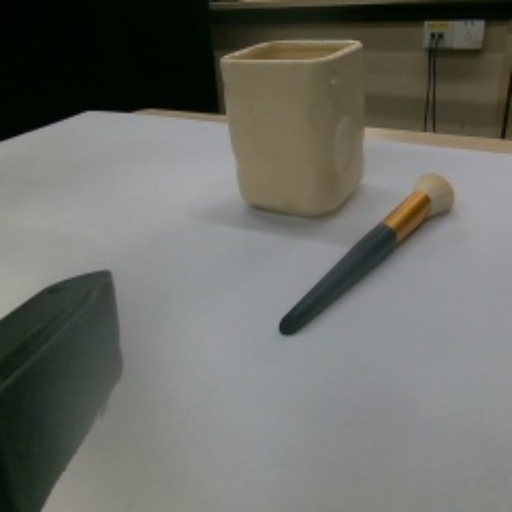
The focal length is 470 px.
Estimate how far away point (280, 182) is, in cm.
32.6
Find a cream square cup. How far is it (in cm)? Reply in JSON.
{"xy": [295, 103], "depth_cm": 28.7}
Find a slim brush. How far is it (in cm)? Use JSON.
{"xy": [429, 201], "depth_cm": 31.1}
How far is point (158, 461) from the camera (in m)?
0.179
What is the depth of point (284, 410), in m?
0.195
